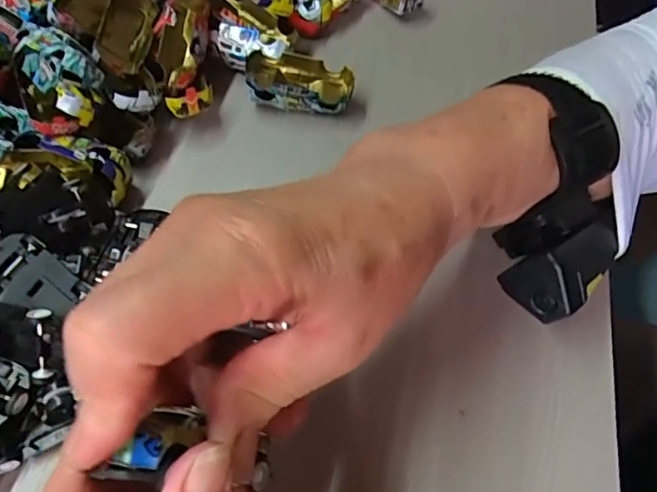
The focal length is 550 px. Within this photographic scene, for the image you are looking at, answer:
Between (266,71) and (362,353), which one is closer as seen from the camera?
(362,353)

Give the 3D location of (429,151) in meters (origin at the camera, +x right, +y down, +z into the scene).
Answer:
(0.036, -0.033, 0.195)

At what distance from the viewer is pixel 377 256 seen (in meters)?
0.16

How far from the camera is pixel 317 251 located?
148 mm

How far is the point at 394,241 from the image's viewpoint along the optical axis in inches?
6.45

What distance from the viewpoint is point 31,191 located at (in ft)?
0.88

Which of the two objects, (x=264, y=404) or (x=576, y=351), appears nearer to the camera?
(x=264, y=404)

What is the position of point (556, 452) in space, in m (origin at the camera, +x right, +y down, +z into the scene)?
(0.098, 0.089, 0.236)

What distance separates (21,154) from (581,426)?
1.009 feet

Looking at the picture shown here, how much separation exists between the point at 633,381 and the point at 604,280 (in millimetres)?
184

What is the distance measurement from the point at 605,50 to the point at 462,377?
16.7 centimetres

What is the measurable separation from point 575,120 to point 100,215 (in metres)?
0.23

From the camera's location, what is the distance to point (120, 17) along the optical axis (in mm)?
337

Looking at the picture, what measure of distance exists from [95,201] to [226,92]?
4.63 inches

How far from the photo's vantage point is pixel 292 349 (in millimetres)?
160

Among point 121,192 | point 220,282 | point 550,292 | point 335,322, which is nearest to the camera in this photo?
point 220,282

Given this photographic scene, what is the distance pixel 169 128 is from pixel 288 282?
22.2 centimetres

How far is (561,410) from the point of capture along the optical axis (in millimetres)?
242

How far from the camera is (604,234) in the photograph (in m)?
0.26

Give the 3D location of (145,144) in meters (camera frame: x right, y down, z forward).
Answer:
(-0.101, -0.057, 0.305)

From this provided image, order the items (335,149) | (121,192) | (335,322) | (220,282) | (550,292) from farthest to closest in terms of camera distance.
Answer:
(335,149), (121,192), (550,292), (335,322), (220,282)

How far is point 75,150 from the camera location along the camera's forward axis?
284 mm

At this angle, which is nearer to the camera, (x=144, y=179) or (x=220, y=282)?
(x=220, y=282)
